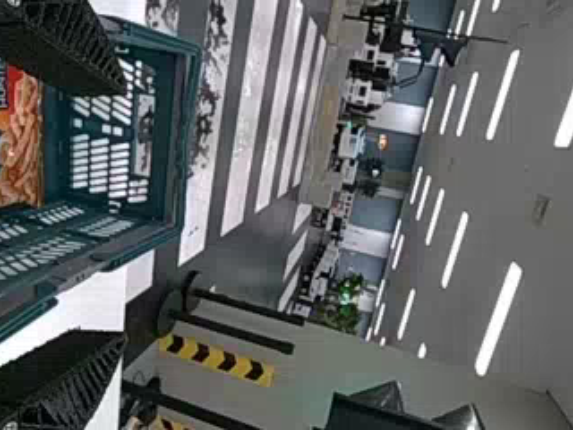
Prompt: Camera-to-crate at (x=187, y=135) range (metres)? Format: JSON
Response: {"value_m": 0.41}

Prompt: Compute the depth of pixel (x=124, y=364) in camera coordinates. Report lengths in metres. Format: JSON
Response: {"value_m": 2.21}

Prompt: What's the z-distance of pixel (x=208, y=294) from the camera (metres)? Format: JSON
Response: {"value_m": 2.94}

